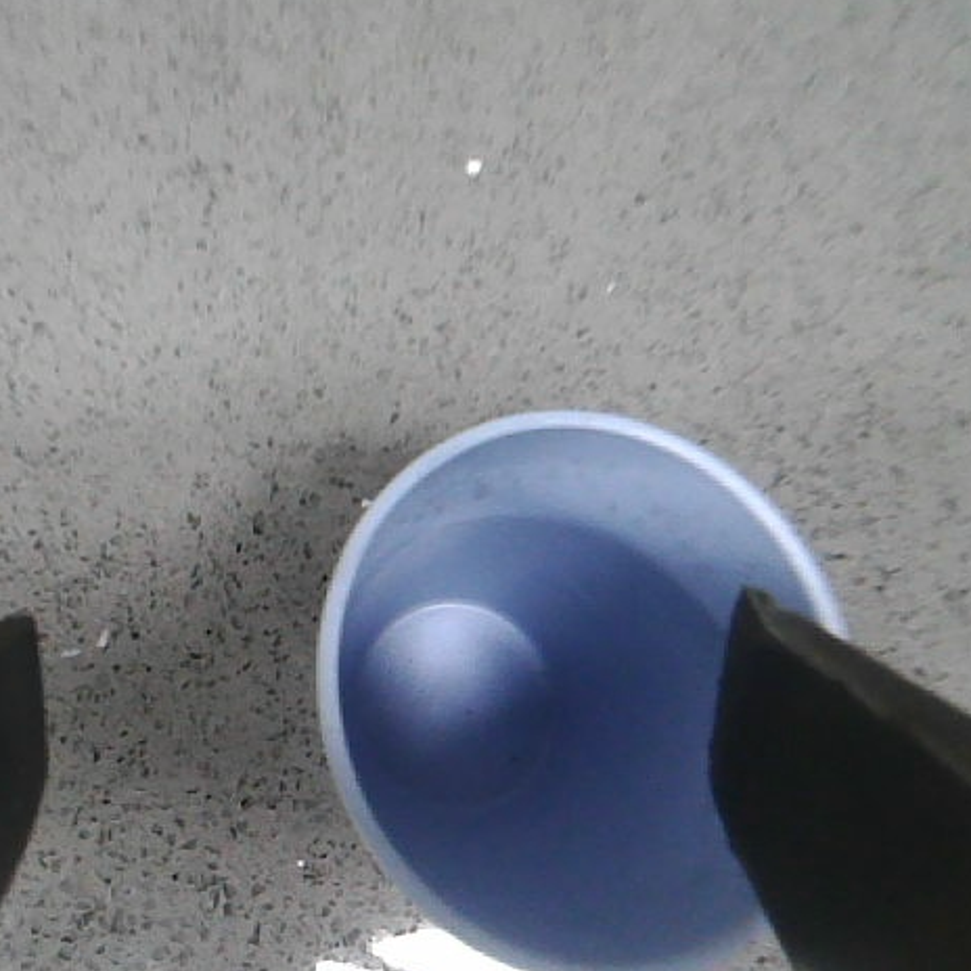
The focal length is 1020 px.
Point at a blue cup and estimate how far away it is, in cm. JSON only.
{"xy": [538, 582], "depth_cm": 22.8}
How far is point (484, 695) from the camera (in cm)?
24.6
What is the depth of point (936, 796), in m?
0.075
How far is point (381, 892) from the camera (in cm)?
23.1
